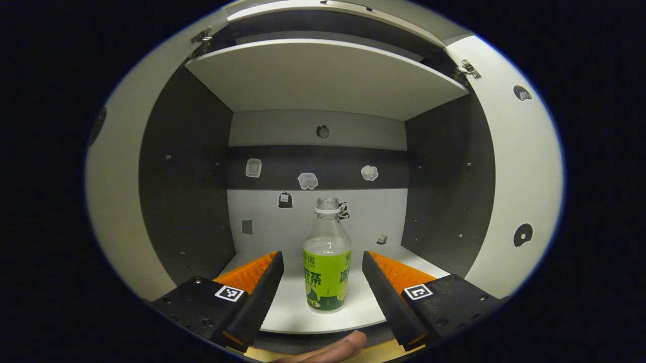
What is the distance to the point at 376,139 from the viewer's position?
0.40m

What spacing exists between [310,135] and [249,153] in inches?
6.13

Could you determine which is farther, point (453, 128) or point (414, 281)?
point (453, 128)

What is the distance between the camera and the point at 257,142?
35.7cm

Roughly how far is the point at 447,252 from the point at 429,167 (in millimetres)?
233

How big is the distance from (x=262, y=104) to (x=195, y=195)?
0.27 meters

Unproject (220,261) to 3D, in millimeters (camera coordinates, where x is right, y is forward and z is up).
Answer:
(-222, 263, -192)

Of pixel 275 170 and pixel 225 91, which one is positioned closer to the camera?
pixel 225 91

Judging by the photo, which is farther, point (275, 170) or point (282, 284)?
point (275, 170)

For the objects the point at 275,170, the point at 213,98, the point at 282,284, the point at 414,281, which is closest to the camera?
the point at 414,281

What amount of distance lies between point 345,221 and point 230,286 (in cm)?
34.7

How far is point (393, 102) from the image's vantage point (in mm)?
298

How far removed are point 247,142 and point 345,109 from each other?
10.30 inches

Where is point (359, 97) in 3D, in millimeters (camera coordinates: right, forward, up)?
(81, 297, 213)

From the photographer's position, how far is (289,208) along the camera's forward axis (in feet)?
1.23

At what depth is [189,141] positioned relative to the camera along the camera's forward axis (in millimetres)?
178

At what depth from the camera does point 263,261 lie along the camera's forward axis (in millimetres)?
123

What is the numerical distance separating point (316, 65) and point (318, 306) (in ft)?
1.36

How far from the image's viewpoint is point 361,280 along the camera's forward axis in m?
0.29

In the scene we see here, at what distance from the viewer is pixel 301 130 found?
0.37 meters

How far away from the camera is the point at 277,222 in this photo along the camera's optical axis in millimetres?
374

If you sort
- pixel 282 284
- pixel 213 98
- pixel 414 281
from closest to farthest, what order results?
pixel 414 281, pixel 213 98, pixel 282 284

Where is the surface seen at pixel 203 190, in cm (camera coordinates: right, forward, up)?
(-21.8, 23.7, -1.3)
